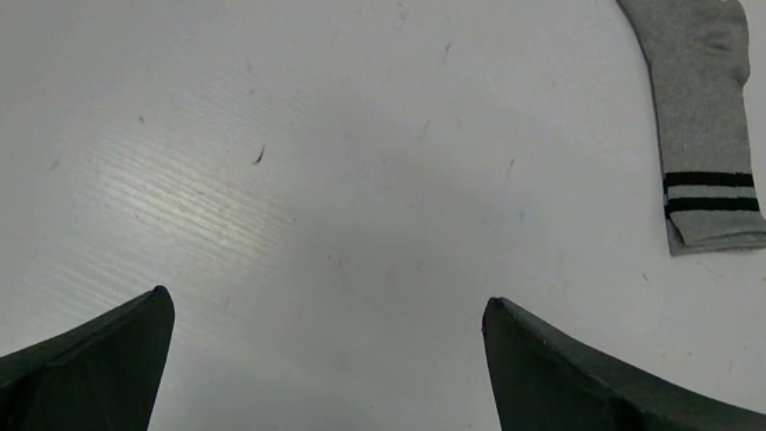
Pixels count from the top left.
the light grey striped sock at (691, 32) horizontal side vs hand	right
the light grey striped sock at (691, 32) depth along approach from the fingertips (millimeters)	298
